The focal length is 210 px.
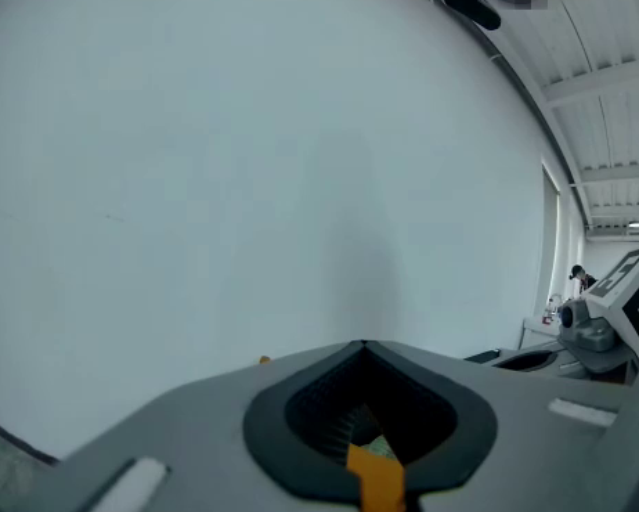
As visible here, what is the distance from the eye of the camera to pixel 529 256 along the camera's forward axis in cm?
100.7

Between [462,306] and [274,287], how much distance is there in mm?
785

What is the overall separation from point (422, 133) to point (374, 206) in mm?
382

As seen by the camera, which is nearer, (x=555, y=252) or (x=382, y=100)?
(x=382, y=100)

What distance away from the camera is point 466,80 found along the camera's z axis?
71.7 centimetres

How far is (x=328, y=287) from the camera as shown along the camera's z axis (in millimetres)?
572

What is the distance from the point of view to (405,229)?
0.642 m

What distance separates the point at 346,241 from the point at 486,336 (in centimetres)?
98.0

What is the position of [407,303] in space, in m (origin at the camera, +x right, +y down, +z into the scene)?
(0.296, 0.169, 0.665)

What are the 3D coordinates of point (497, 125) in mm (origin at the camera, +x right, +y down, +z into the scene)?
(1032, -792, 819)

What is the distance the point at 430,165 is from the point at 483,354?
0.999 metres

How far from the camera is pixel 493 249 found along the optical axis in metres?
0.827

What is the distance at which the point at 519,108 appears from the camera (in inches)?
37.23

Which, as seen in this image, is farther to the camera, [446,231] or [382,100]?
[446,231]

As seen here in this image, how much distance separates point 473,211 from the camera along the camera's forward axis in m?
0.757

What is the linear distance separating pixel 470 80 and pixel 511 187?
68.7 cm

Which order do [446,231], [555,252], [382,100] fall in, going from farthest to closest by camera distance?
[555,252]
[446,231]
[382,100]

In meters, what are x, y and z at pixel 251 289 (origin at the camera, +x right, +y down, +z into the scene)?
(-0.166, 0.082, 0.508)

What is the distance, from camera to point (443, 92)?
665 millimetres

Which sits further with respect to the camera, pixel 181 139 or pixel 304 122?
pixel 304 122

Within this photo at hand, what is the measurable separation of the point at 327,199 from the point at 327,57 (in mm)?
480

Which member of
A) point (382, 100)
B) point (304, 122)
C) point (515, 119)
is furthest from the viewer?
point (515, 119)

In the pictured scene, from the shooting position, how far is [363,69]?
21.54 inches
